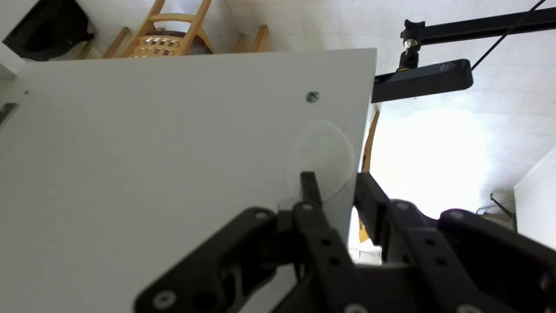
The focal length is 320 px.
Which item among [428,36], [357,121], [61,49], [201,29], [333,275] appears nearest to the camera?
[333,275]

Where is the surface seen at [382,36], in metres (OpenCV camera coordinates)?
(0.601, -0.698, 1.851)

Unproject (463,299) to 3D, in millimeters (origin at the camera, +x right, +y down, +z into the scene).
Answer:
(42, 32, 73)

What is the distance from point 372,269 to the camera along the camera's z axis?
0.10 m

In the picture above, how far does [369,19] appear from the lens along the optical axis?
177.5 cm

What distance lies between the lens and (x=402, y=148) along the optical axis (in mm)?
2857

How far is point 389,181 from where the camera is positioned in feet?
11.36

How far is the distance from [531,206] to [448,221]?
10.770ft

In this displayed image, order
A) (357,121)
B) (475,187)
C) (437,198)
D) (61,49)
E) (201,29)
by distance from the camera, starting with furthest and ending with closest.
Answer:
(437,198) > (475,187) > (61,49) > (201,29) > (357,121)

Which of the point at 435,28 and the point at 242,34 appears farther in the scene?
the point at 242,34

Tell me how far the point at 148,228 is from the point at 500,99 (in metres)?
2.44

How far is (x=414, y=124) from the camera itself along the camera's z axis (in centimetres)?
252.4

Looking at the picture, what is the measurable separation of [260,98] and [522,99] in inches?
94.57

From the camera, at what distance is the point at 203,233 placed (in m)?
0.17

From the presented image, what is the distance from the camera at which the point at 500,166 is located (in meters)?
2.66

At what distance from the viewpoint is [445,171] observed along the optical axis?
2.98 metres

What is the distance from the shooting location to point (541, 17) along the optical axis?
0.44m

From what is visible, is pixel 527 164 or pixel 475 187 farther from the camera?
pixel 475 187

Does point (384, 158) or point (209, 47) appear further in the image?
point (384, 158)

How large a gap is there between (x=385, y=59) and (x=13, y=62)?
1.98 metres

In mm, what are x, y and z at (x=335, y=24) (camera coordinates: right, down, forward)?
(330, -774, 1857)

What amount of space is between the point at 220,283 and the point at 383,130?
277.1cm

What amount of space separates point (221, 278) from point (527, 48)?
85.77 inches
